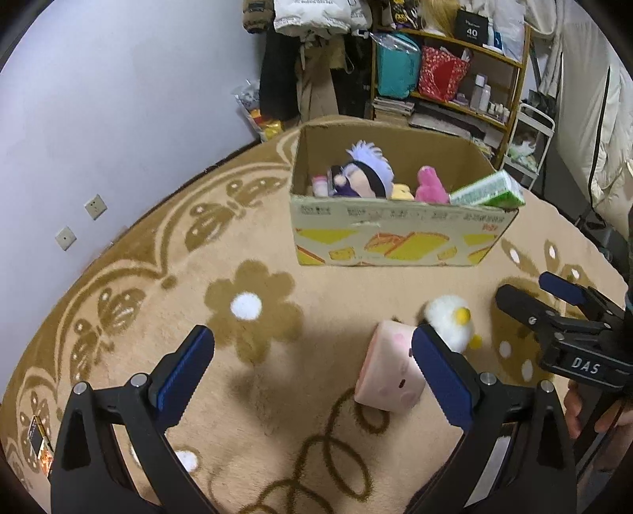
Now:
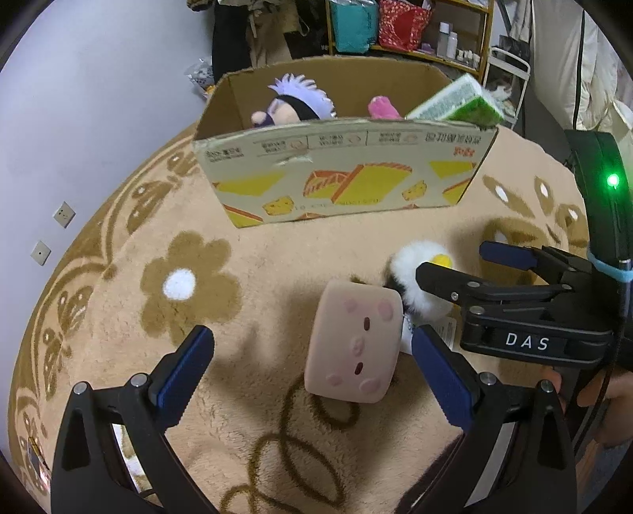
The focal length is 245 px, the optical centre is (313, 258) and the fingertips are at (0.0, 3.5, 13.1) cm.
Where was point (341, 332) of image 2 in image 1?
[393, 357]
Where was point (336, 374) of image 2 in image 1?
[385, 387]
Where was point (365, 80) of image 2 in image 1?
[417, 149]
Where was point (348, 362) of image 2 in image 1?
[395, 378]
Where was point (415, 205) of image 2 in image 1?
[445, 263]
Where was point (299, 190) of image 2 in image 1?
[362, 244]
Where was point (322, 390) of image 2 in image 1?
[371, 400]
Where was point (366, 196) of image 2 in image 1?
[411, 254]
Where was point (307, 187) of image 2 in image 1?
[369, 243]
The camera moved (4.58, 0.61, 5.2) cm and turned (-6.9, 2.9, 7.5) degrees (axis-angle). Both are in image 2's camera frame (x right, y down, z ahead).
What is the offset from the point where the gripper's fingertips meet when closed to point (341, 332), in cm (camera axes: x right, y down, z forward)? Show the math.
Match in image 1: (393, 357)
Lens distortion: too large to triangulate
Depth by eye ~ 13.1 cm
Right of the camera ~ 1.6 cm
Down from the camera ~ 4.1 cm
From the fingertips = (right, down, depth) - fingertips = (1.6, 4.1, 13.1) - (0.0, 3.5, 13.1) = (1.6, 0.6, 0.0) cm
Between the fingers? yes
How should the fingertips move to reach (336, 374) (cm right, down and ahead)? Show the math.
Match in image 1: (385, 387)
Lens distortion: too large to triangulate
Depth by eye ~ 12.6 cm
Right of the camera ~ 1.3 cm
Down from the camera ~ 6.5 cm
From the fingertips = (right, down, depth) - fingertips = (1.3, 6.5, 12.6) - (0.0, 3.5, 13.1) = (1.3, 3.0, -0.5) cm
Between the fingers? no
